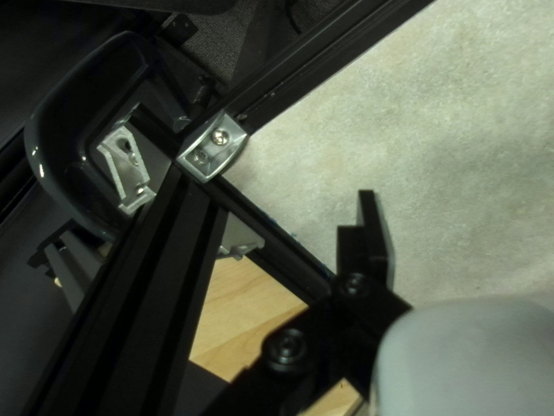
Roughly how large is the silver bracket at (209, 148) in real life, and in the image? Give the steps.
Real size ≈ 3.5 cm
Edge pixels: (188, 170), (236, 122)
Size in the image = √((236 − 188)² + (170 − 122)²) = 68 px
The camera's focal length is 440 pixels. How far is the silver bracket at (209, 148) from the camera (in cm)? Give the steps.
Depth = focal length × real size / size in the image = 440 × 3.5 / 68 = 22.6 cm
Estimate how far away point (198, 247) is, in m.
0.204
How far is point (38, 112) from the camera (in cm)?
21.9
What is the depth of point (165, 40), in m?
1.091
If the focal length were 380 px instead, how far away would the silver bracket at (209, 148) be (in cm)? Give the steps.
Depth = focal length × real size / size in the image = 380 × 3.5 / 68 = 19.6 cm
